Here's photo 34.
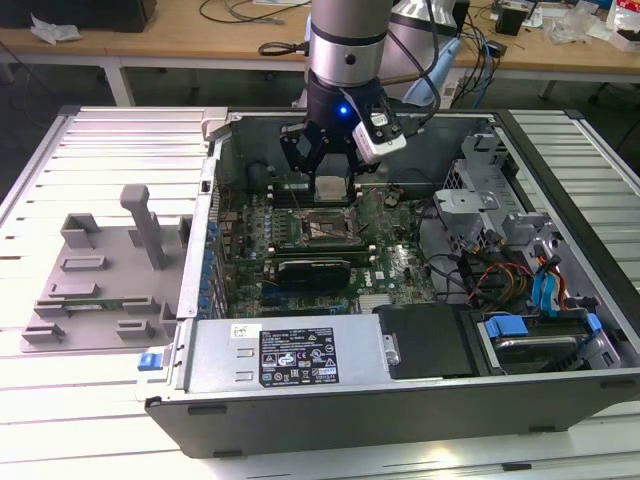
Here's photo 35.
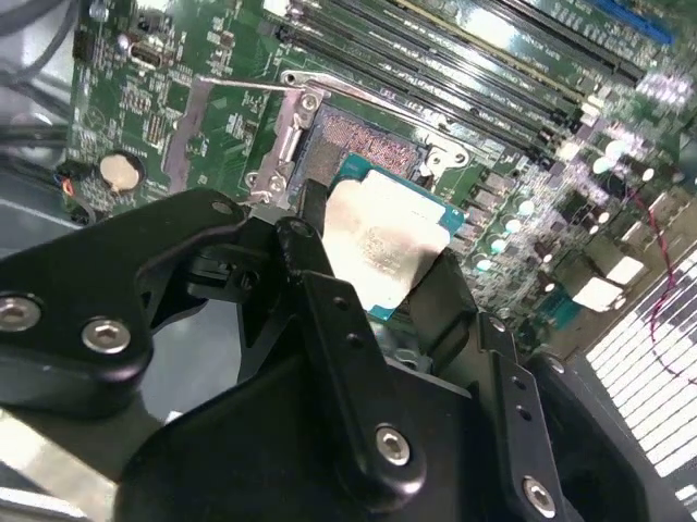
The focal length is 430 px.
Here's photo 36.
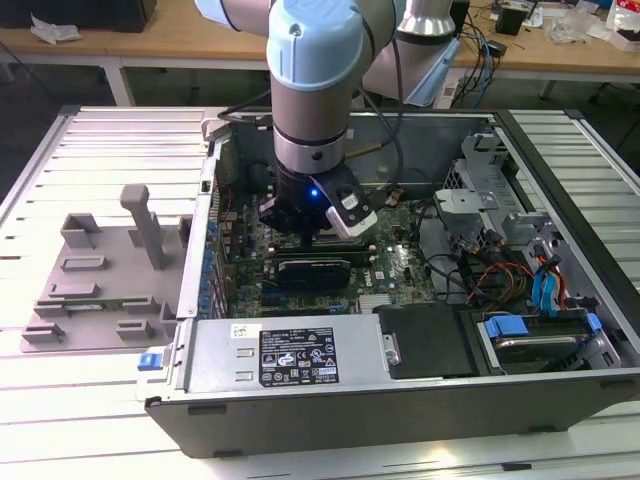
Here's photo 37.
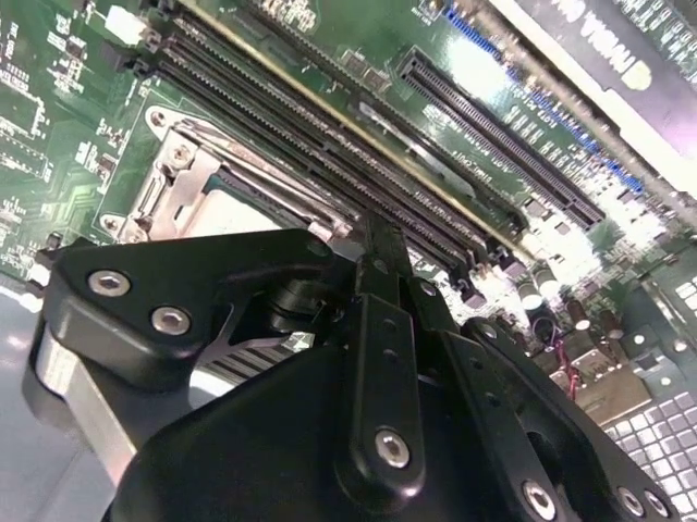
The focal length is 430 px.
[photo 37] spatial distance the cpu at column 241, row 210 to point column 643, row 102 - 5.2 in
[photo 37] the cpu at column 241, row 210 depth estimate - 6.6 in
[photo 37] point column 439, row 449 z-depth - 2.9 in
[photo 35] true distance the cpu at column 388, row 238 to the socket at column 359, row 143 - 3.6 in
